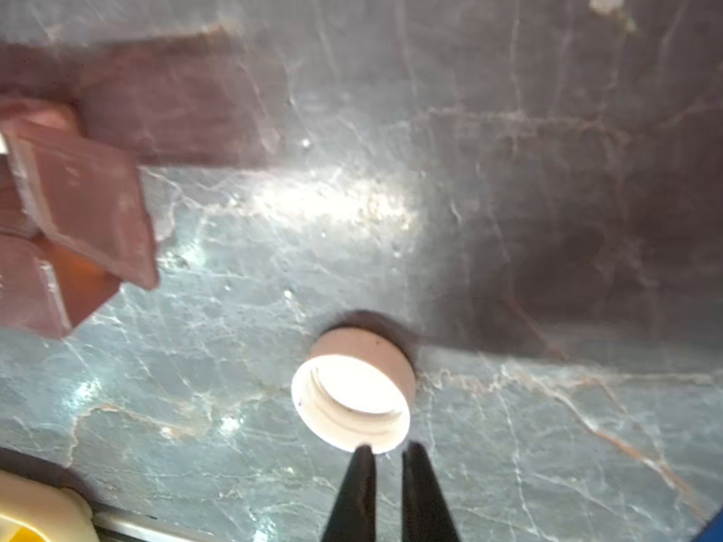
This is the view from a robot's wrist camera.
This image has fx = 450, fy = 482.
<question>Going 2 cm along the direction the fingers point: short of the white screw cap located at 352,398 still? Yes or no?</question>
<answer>yes</answer>
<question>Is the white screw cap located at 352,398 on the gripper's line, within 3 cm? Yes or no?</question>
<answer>yes</answer>
